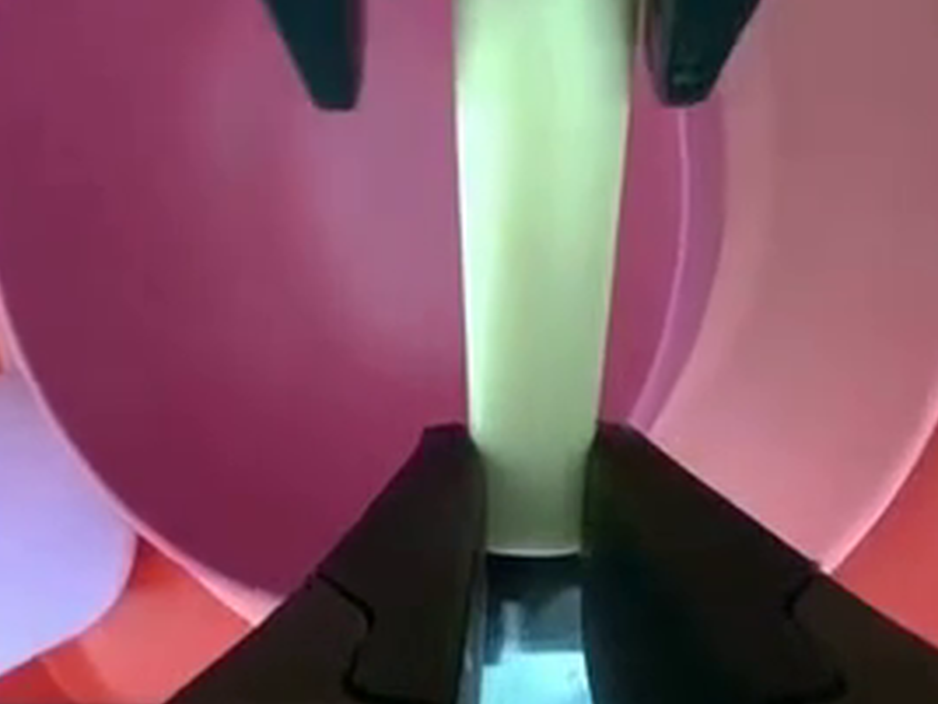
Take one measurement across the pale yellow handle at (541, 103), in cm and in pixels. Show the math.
Real size ≈ 1.4 cm
Edges: (456, 103), (624, 103)
Apparent size = 624 − 456 = 168 px
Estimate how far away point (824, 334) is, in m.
0.206
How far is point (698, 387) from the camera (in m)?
0.229
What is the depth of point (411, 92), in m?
0.237
